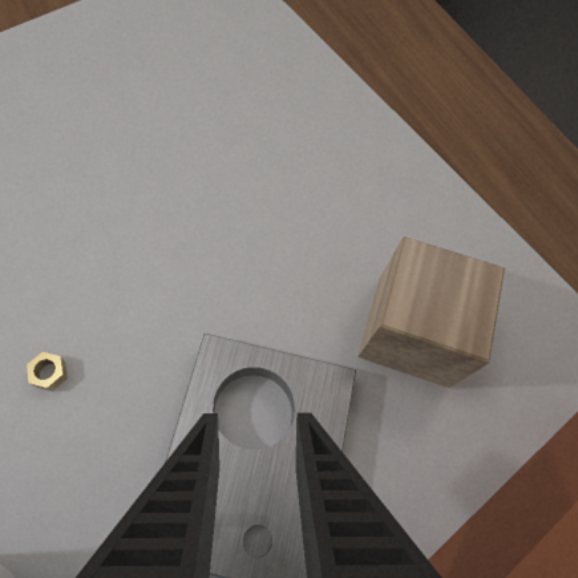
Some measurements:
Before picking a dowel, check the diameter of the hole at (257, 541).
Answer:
0.01 meters
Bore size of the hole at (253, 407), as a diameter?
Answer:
0.03 meters
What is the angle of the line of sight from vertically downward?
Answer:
25°
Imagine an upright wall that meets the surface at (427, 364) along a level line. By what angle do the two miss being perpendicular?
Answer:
90°
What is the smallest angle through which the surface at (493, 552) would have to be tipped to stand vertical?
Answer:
0°
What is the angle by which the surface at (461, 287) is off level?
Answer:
0°
